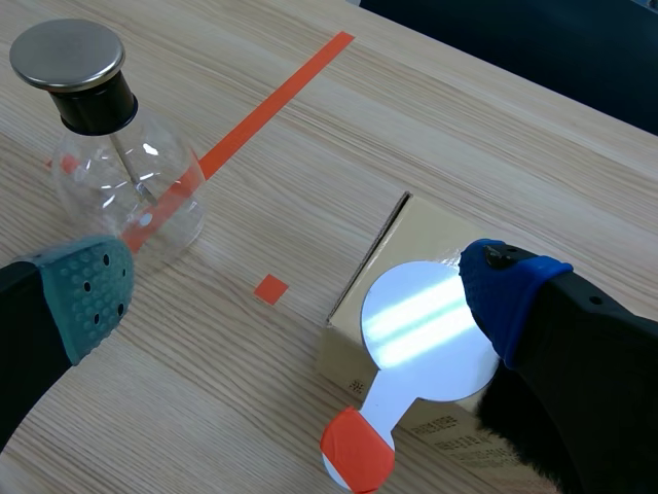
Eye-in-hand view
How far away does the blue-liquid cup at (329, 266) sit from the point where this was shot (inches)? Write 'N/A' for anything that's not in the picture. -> N/A
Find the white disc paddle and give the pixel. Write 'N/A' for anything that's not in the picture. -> (422, 329)
